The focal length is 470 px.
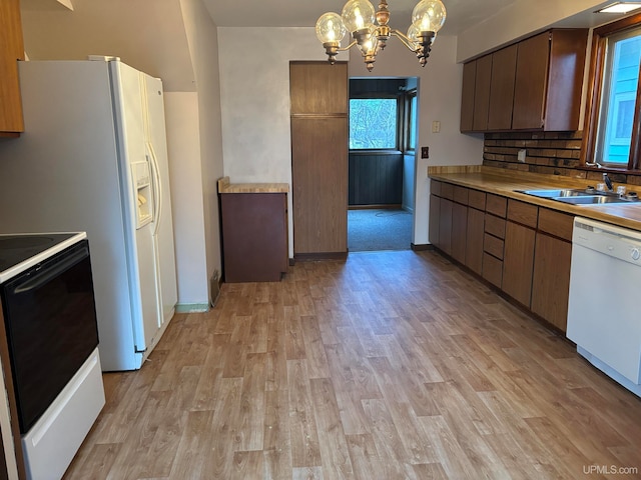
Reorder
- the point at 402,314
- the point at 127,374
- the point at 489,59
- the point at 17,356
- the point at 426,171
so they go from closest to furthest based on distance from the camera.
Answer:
the point at 17,356 < the point at 127,374 < the point at 402,314 < the point at 489,59 < the point at 426,171

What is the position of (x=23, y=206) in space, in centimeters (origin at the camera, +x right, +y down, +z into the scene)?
(-153, -17, 241)

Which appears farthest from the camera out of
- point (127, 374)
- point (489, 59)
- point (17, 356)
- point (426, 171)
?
point (426, 171)

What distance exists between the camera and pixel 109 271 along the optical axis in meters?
2.53

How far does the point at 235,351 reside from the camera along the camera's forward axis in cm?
291

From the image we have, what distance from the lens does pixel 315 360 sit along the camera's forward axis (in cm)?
277

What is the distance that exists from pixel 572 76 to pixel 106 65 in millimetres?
3231

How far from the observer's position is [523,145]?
4441mm

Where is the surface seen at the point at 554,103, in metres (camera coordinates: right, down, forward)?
(1.79, -1.04, 3.59)

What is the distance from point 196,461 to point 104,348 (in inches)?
40.5

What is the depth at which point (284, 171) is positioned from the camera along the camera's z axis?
4699 mm

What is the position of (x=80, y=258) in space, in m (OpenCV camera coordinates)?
(-1.03, 0.08, 2.03)

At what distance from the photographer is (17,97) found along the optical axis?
2242 millimetres

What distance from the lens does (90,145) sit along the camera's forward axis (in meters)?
2.38

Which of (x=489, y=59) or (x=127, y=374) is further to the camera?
(x=489, y=59)

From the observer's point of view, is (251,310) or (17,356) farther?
(251,310)

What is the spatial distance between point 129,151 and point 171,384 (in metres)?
1.26

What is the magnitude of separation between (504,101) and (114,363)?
147 inches

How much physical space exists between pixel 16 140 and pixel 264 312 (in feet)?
6.39

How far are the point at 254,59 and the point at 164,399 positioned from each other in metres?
3.28

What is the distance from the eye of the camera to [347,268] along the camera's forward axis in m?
4.71

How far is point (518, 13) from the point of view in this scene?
3.73 metres

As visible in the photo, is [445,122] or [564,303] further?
[445,122]
